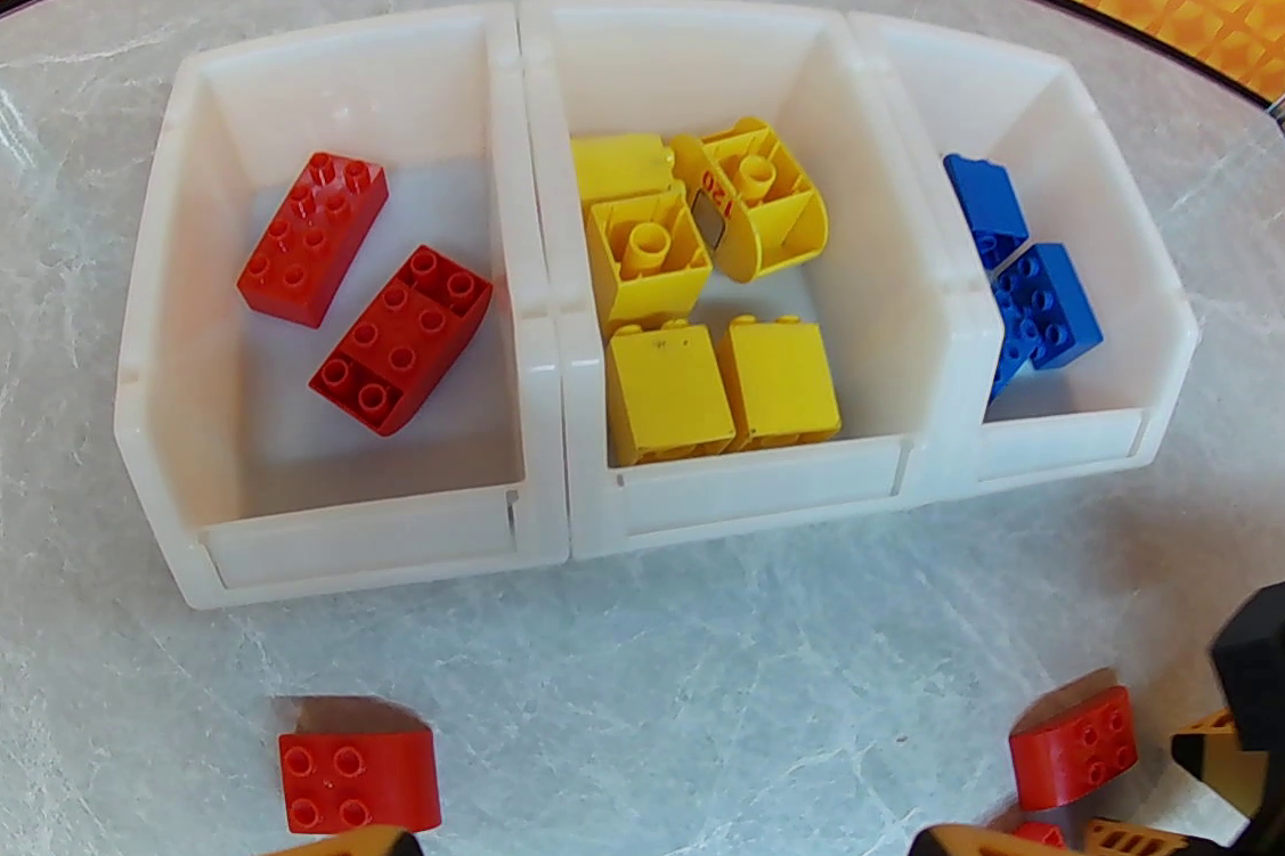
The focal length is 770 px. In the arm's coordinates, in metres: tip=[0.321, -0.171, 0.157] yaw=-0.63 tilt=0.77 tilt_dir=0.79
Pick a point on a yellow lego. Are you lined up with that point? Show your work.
Yellow lego: pixel (773, 367)
Where the gripper would land if lowered straight down: (539, 751)
Offset right in the image ≈ 0.070 m
Offset up in the image ≈ 0.119 m
Image right, in the arm's axes = (cos(yaw), sin(yaw)) = (cos(-0.63), sin(-0.63)) = (0.808, -0.589)
Image up, in the arm's axes = (-sin(yaw), cos(yaw)) = (0.589, 0.808)
Move = offset right * image right + offset up * image up = 0.070 * (0.808, -0.589) + 0.119 * (0.589, 0.808) = (0.127, 0.055) m
New position = tip + move = (0.321, -0.171) + (0.127, 0.055) = (0.448, -0.116) m
Length of the move = sqrt(0.127^2 + 0.055^2) = 0.138 m
Lined up (within 0.02 m)? 0.138 >= 0.02, so no
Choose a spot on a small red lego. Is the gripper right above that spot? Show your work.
Small red lego: pixel (1083, 748)
Where the gripper would land if lowered straight down: (539, 751)
Offset right in the image ≈ 0.197 m
Offset up in the image ≈ -0.015 m
Image right, in the arm's axes = (cos(yaw), sin(yaw)) = (cos(-0.63), sin(-0.63)) = (0.808, -0.589)
Image up, in the arm's axes = (-sin(yaw), cos(yaw)) = (0.589, 0.808)
Move = offset right * image right + offset up * image up = 0.197 * (0.808, -0.589) + (-0.015) * (0.589, 0.808) = (0.150, -0.128) m
New position = tip + move = (0.321, -0.171) + (0.150, -0.128) = (0.471, -0.299) m
Length of the move = sqrt(0.150^2 + (-0.128)^2) = 0.197 m
Lined up (within 0.02 m)? 0.197 >= 0.02, so no
